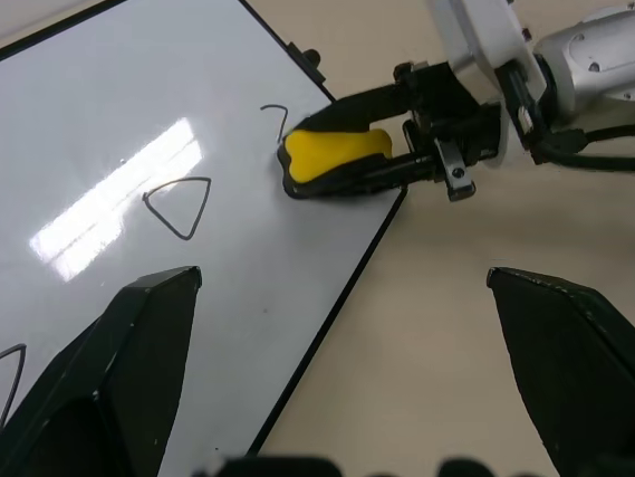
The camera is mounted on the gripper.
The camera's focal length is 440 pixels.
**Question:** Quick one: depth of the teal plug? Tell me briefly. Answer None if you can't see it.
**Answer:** None

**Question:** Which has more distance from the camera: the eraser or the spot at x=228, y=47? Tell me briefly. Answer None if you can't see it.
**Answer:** The spot at x=228, y=47 is farther.

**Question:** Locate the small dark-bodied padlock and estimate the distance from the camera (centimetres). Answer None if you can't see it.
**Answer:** None

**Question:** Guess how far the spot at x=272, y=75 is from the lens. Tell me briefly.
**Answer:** About 29.6 cm from the camera.

